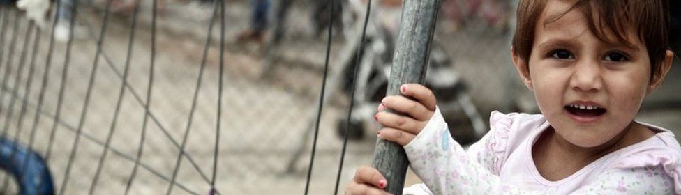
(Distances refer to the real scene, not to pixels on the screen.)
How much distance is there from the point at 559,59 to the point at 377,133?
0.92 feet

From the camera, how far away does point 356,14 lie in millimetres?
5781

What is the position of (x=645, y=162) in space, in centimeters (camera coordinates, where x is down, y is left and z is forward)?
(9, -43, 152)

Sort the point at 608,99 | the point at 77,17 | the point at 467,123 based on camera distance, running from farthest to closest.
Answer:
1. the point at 77,17
2. the point at 467,123
3. the point at 608,99

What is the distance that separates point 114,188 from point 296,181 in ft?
2.88

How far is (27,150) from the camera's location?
3.48m

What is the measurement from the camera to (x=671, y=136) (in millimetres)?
1601

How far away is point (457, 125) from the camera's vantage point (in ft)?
19.5

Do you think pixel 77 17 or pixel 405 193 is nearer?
pixel 405 193

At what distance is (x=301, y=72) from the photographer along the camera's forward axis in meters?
7.10

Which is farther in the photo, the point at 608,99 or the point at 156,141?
the point at 156,141

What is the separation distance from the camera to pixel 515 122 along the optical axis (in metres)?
1.76

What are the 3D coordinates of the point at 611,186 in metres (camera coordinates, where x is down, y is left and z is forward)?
(0.13, -0.38, 1.50)

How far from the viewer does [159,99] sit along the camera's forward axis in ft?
21.8

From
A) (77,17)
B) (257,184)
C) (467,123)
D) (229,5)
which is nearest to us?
(257,184)

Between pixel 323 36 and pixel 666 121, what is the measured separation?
7.10 feet

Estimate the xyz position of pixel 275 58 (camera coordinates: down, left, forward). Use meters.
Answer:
(-0.26, 0.44, 7.18)

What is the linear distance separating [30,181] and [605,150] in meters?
2.23

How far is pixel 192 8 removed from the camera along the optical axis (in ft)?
30.4

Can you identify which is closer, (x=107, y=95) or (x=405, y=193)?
(x=405, y=193)

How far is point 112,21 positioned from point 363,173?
7.89 metres

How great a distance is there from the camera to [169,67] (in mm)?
7559

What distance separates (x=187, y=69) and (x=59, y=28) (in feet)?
10.9
